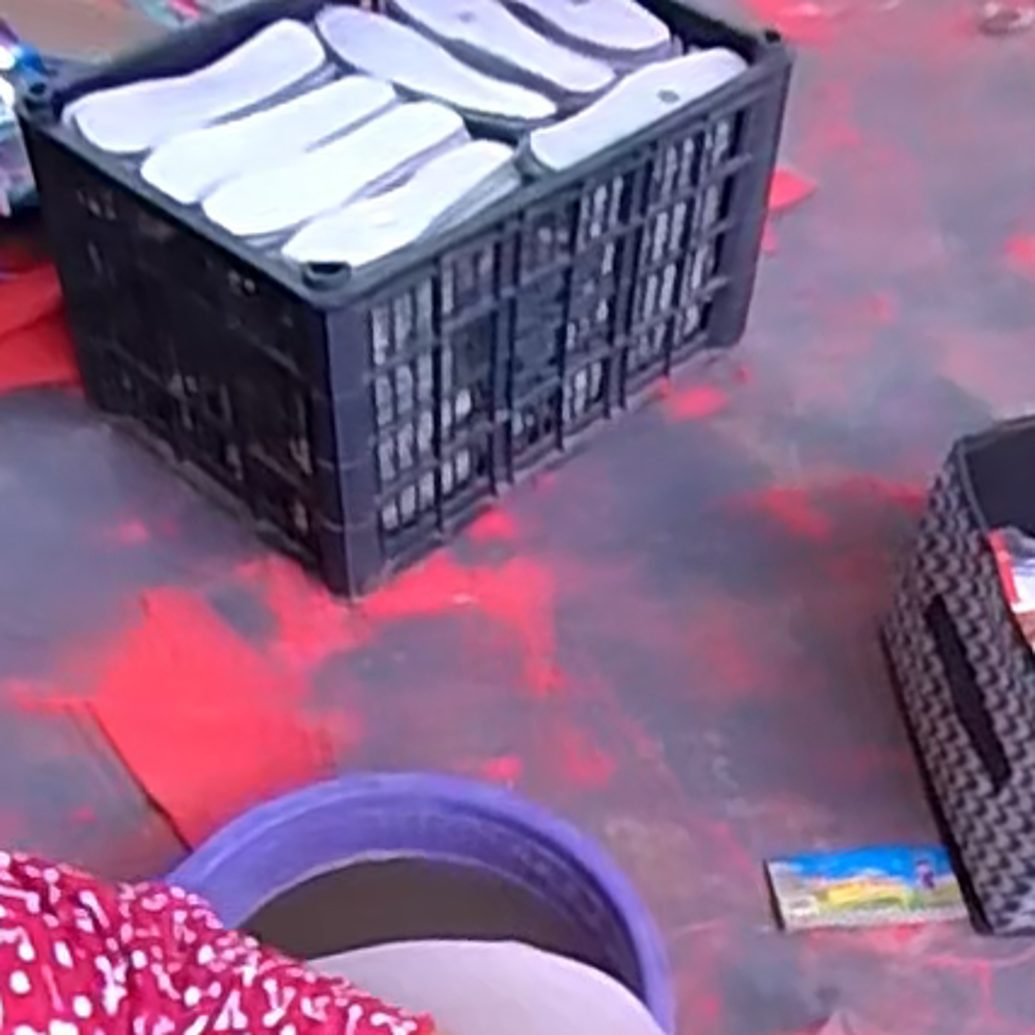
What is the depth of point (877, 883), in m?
0.969
